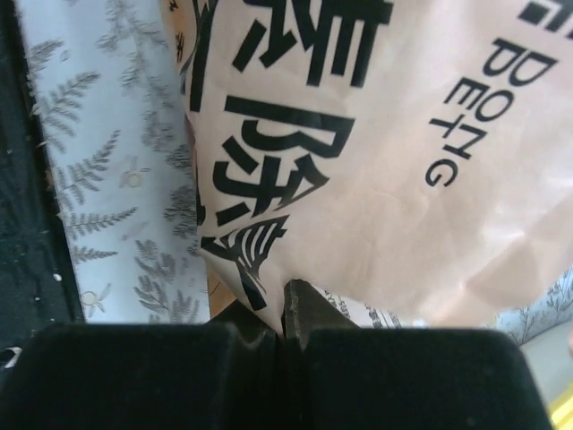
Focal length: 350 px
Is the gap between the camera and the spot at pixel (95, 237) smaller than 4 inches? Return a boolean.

False

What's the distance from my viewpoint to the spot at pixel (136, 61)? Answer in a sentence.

I'd say 7.2 inches.

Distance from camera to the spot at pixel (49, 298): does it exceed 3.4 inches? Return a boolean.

True

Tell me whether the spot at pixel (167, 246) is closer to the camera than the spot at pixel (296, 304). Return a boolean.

False

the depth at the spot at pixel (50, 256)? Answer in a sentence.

That's 7.5 inches.

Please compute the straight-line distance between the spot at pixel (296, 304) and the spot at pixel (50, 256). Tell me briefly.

Roughly 6.5 inches in a straight line.

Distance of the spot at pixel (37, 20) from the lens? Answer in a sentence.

The spot at pixel (37, 20) sits about 6.4 inches away.

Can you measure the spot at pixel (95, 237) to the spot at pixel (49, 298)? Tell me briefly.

About 1.7 inches apart.

